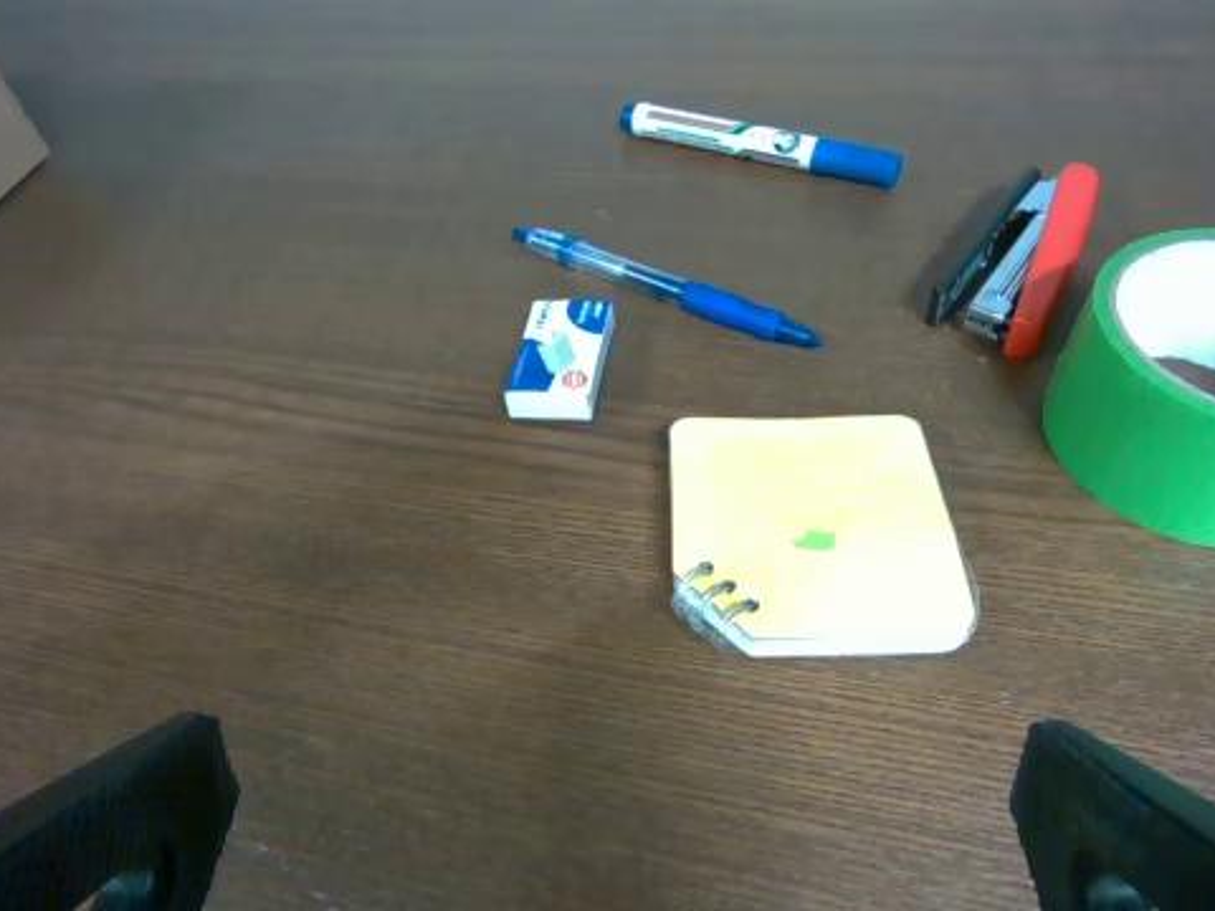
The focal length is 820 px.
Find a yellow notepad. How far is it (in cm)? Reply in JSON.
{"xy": [811, 509], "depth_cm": 24.6}
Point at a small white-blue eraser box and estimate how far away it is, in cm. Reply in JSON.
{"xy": [550, 393], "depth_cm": 28.4}
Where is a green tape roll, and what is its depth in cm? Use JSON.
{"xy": [1165, 408], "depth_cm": 22.0}
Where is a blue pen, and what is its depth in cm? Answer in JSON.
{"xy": [710, 302], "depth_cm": 31.7}
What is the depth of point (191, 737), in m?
0.087
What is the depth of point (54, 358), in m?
0.342
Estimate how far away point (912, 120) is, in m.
0.410
